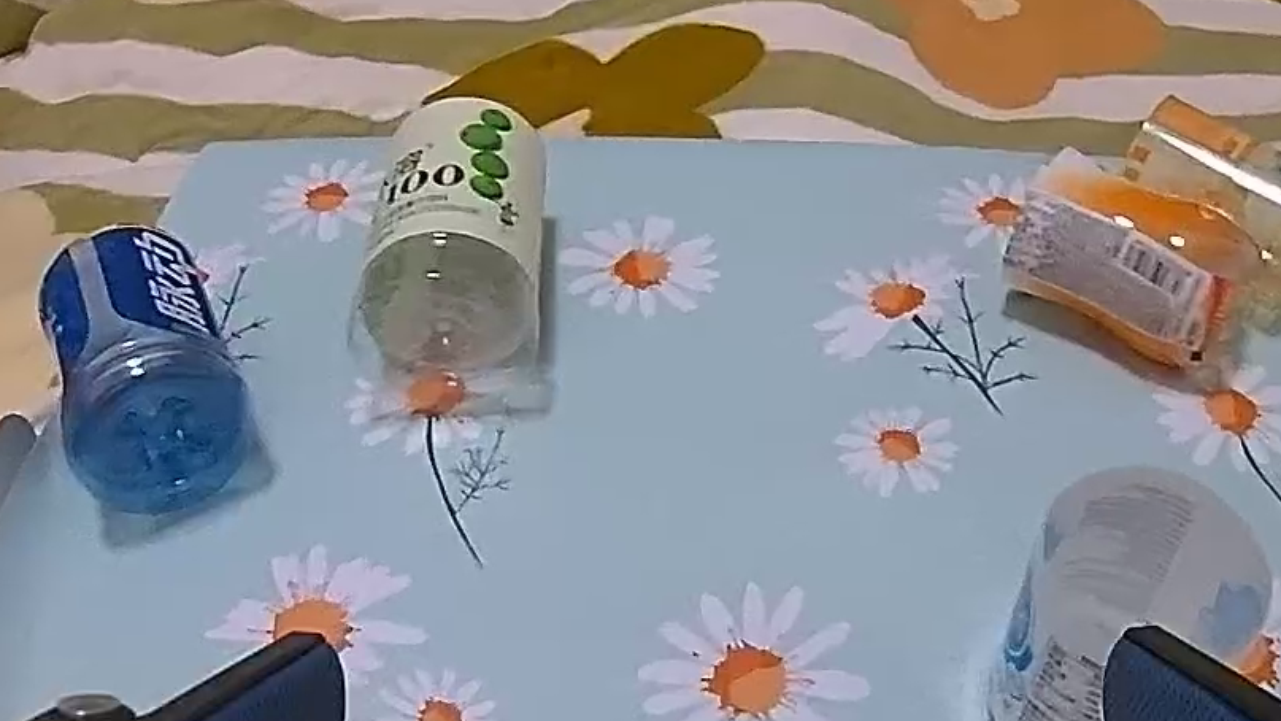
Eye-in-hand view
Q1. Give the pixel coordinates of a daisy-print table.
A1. 684,480

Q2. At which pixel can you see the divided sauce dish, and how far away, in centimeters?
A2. I can't spot any divided sauce dish.

